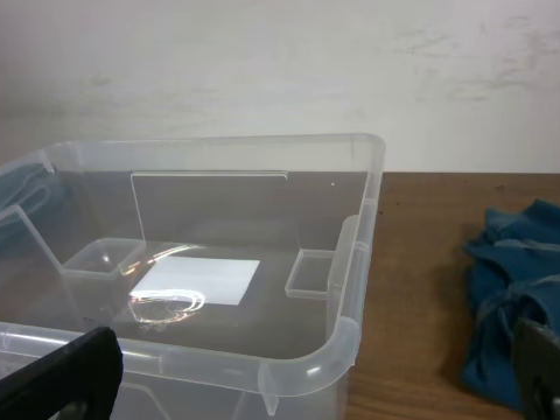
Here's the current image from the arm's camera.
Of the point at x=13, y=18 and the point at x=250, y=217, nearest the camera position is the point at x=250, y=217.
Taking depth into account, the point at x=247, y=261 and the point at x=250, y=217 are 5.0 centimeters apart.
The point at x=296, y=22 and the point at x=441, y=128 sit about 26.5 centimeters from each other.
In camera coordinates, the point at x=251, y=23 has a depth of 56.4 centimeters.
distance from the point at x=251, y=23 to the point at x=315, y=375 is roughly 54.5 centimeters
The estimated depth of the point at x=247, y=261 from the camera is 42.9 centimeters.
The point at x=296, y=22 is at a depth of 54.5 centimeters.
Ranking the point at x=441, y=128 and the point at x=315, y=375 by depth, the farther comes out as the point at x=441, y=128.
